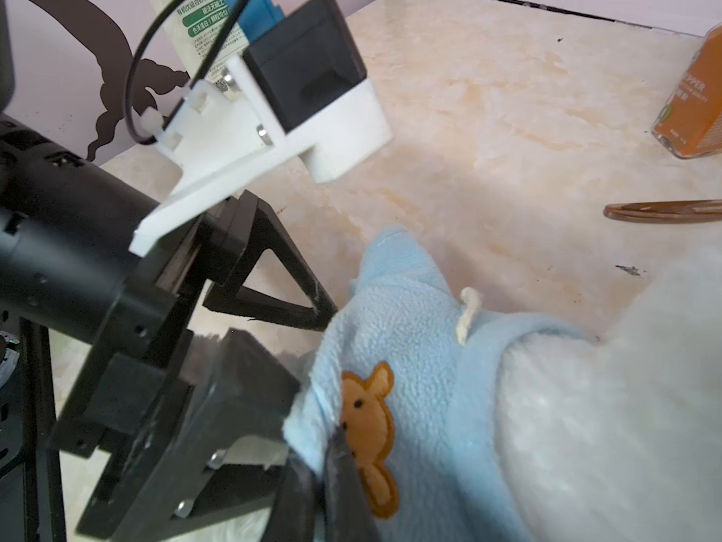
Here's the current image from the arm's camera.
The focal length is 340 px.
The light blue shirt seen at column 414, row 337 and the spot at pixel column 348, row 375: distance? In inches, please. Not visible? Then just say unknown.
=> around 1.1 in
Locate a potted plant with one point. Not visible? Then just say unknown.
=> unknown
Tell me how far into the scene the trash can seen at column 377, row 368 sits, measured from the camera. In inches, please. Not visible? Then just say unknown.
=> unknown
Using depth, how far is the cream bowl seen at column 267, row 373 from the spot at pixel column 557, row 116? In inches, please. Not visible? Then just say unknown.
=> unknown
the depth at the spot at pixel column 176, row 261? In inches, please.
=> around 4.3 in
